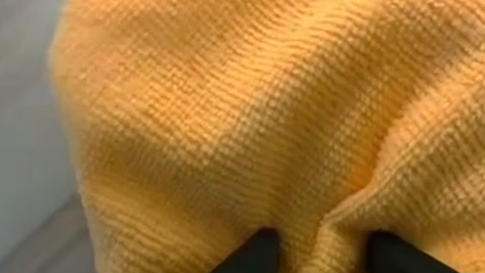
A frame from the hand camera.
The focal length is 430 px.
[request] Robot, how far are your fingertips from the orange towel at (320, 233)? I need it in meters. Roughly is fine. Just the number.
[reply] 0.01
